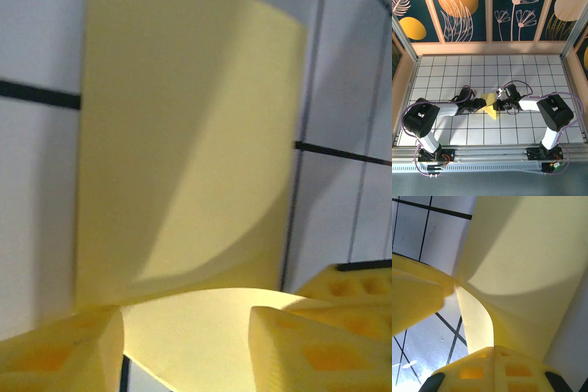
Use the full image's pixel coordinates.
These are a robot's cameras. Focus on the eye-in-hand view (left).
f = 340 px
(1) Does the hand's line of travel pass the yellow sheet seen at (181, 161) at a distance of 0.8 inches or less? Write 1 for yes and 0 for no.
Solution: 0
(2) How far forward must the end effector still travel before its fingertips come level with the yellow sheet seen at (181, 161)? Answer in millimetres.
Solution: 37 millimetres
